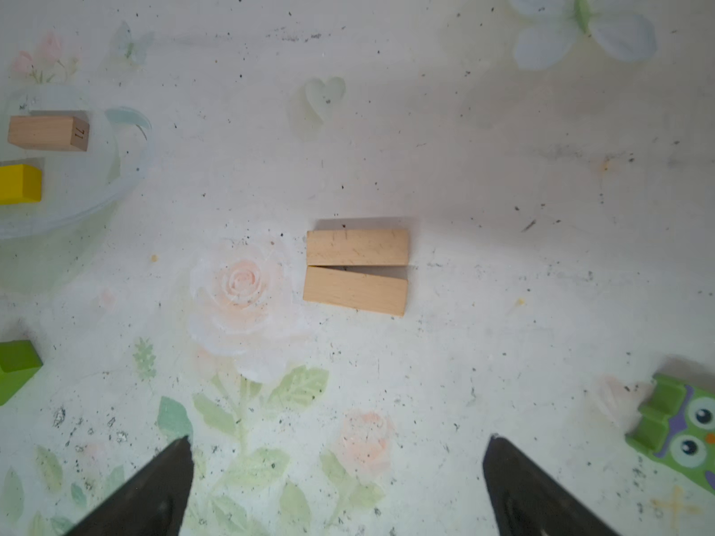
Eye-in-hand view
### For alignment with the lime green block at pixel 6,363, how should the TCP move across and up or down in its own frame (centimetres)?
Left: 29.0 cm, down: 8.8 cm.

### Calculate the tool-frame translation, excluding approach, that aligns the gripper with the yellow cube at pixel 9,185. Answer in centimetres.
Left: 30.7 cm, up: 3.9 cm.

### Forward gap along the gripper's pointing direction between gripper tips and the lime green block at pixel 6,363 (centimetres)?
Around 14.6 cm.

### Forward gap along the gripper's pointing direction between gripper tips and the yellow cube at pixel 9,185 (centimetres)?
Around 23.2 cm.

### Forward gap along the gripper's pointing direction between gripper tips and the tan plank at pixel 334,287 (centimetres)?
Around 13.3 cm.

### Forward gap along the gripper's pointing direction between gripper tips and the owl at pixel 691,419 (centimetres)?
Around 6.0 cm.

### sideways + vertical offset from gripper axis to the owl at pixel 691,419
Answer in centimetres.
Right: 20.9 cm, down: 5.8 cm.

